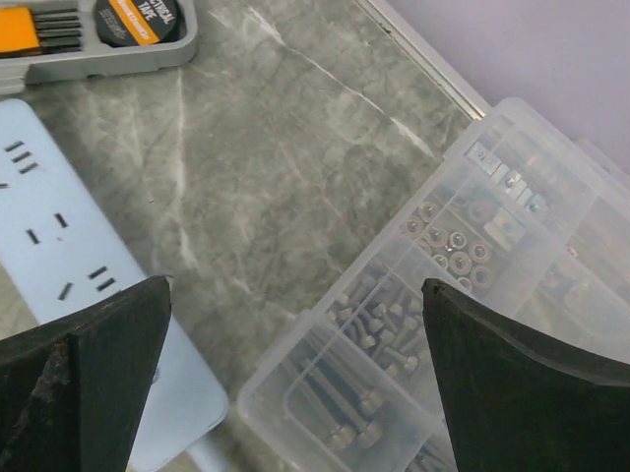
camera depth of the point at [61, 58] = 20.6 cm.
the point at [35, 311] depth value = 17.1 cm.
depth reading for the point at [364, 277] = 18.8 cm.
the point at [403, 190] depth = 24.3 cm.
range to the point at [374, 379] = 18.4 cm.
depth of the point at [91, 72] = 22.1 cm.
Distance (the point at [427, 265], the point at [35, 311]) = 17.1 cm.
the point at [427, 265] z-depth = 20.3 cm.
